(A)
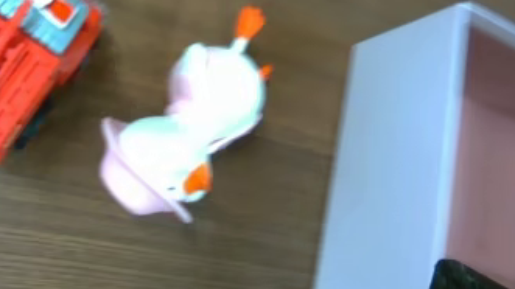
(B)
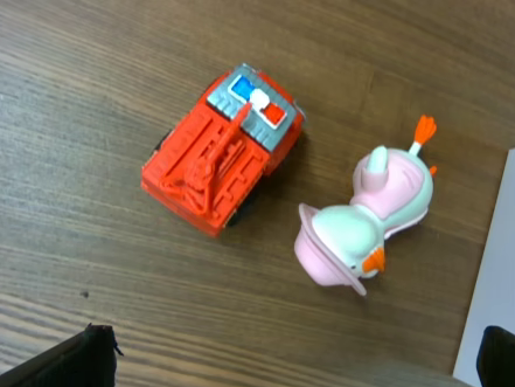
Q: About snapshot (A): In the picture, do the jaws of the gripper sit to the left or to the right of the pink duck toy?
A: right
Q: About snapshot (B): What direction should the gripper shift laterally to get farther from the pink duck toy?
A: left
